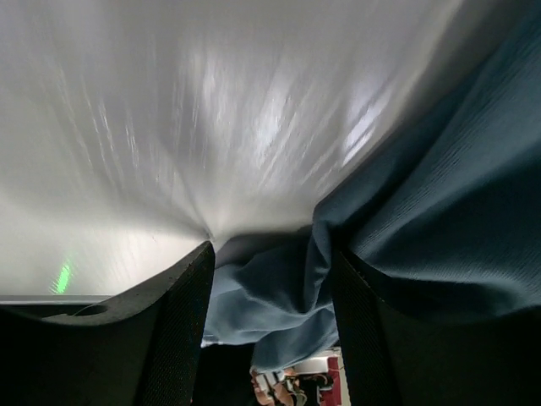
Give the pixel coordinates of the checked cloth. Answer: Checked cloth not found
